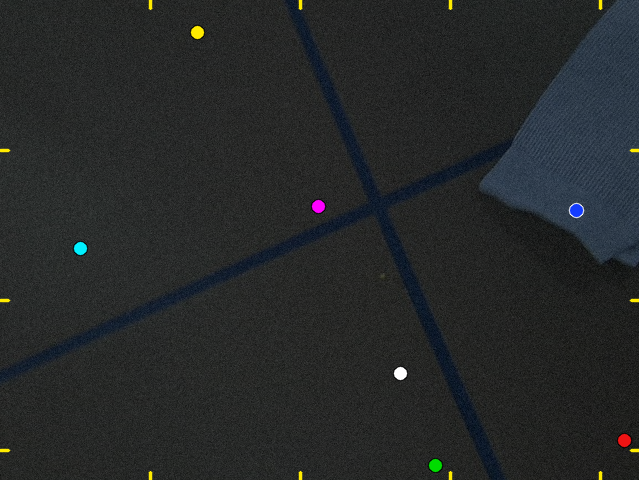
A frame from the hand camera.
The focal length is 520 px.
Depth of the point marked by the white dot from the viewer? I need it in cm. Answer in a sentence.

The camera is 36.9 centimeters from the point marked by the white dot.

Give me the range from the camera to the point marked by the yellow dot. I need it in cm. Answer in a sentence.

It's about 44.1 centimeters away.

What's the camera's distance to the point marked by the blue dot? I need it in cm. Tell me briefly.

Somewhere near 35.7 centimeters.

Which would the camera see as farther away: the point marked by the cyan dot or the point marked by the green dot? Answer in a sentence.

The point marked by the cyan dot is further away.

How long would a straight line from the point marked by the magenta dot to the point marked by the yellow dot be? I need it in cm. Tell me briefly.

Around 18.8 centimeters.

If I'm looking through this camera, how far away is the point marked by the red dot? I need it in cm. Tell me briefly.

Looks like 33.7 centimeters.

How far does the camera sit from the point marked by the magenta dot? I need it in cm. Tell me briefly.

Maybe 39.8 centimeters.

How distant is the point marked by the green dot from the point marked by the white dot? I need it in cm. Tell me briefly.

About 6.6 centimeters, straight-line.

